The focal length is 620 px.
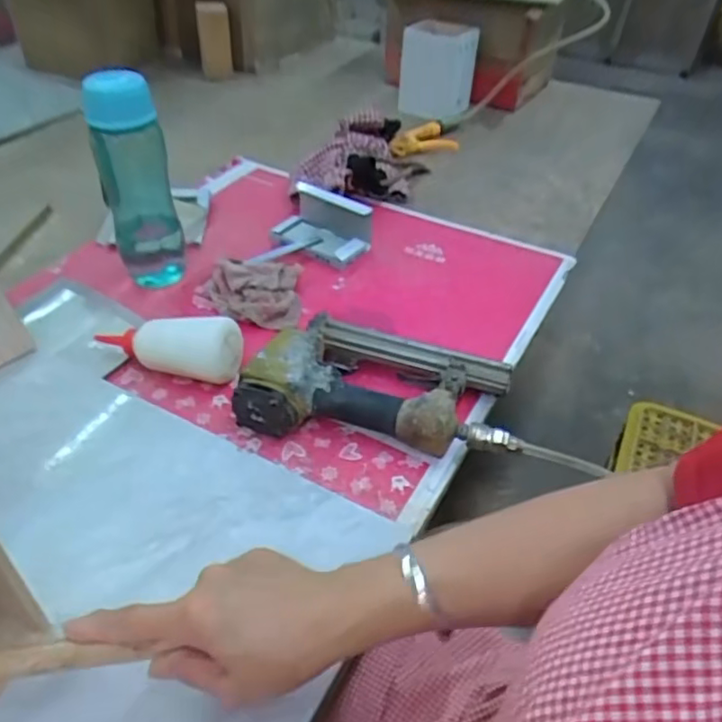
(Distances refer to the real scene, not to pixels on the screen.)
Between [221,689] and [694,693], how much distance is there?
0.850 ft

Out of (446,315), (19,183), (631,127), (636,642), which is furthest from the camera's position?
(631,127)

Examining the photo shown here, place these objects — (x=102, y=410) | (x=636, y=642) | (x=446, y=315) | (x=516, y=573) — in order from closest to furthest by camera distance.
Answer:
(x=636, y=642) → (x=516, y=573) → (x=102, y=410) → (x=446, y=315)

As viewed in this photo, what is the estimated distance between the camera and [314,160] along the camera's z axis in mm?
987

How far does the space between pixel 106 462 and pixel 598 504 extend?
15.74 inches

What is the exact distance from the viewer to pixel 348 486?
533 millimetres

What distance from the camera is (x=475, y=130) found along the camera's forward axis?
116.4 cm

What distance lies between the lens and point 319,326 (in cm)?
64.0

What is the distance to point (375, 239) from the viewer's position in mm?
847

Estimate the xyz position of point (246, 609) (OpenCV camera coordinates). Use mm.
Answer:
(-65, 140, 347)

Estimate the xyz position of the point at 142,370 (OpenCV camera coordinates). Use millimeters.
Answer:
(-226, 10, 638)

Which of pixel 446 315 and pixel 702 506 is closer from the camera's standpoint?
pixel 702 506

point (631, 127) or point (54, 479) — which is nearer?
point (54, 479)

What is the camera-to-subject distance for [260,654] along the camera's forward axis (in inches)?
13.08

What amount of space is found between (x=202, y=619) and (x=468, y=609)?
148 mm

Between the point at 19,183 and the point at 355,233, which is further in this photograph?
the point at 19,183

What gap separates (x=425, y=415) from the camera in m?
0.535

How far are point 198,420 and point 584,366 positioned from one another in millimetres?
1341

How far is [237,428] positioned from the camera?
577 millimetres

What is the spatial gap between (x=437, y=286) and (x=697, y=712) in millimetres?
647

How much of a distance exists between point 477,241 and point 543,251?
91mm

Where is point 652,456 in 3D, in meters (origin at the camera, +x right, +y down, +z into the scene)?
(0.511, 0.168, 1.083)

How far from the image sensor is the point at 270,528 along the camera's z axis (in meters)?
0.488
